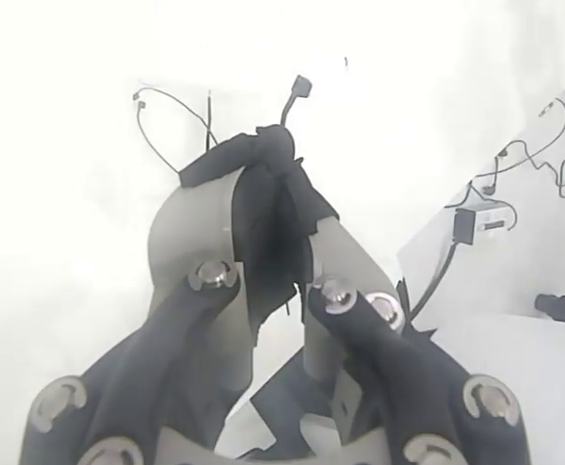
Question: How far do you reckon point (x=342, y=179) is from point (x=510, y=272)?
A) 1.911 m B) 0.876 m
Answer: A

Question: 0.6 m — is point (x=57, y=38) closer than that to the camera?
A) No B) Yes
Answer: B

Question: Check whether the distance from the camera to point (x=510, y=272) exceeds 3.2 m.
A) Yes B) No
Answer: B

Question: What's the distance to point (x=462, y=284) from the camera position?
A) 1.212 m B) 0.818 m C) 2.662 m D) 1.796 m
Answer: D

Question: How far is point (x=40, y=273) from where the picture was taken?
A) 0.279 m B) 0.521 m C) 0.973 m
Answer: A

